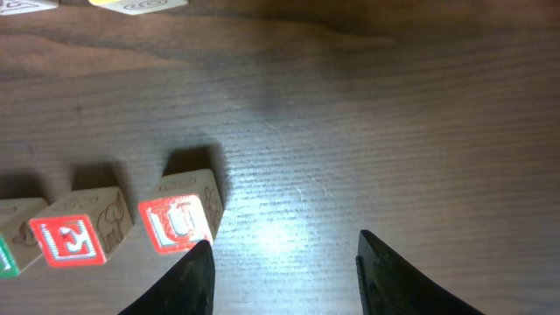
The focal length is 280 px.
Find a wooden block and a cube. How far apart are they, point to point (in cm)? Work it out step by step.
Wooden block: at (80, 227), depth ~ 13.7 cm
Cube: at (20, 250), depth ~ 14.7 cm
Gap in the image plane ~ 4.1 cm
Depth gap = 14.7 - 13.7 = 1.0 cm
Total distance = sqrt(gap in the image plane**2 + depth gap**2) = sqrt(4.1**2 + 1.0**2) = 4.2 cm
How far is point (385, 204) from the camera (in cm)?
16.5
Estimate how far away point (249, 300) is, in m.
0.190
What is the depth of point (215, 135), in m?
0.152
